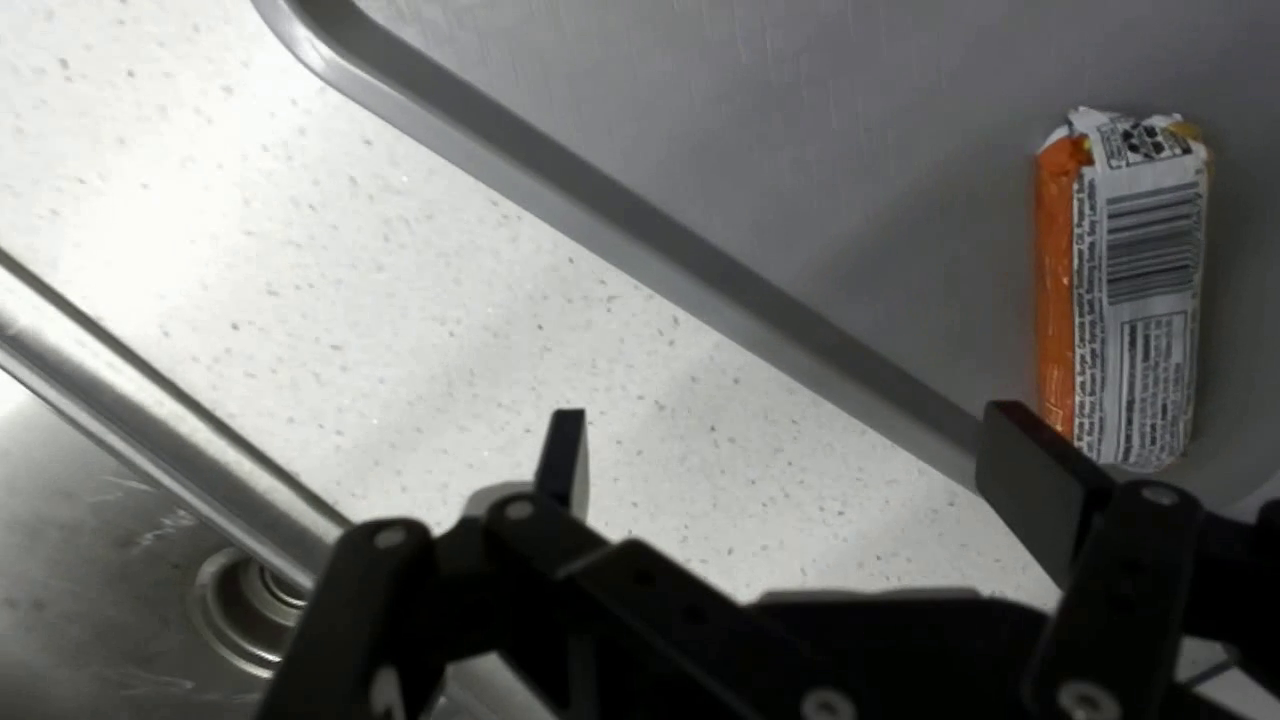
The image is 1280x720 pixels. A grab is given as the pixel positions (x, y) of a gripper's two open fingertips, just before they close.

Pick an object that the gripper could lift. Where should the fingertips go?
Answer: [[990, 319], [1211, 294]]

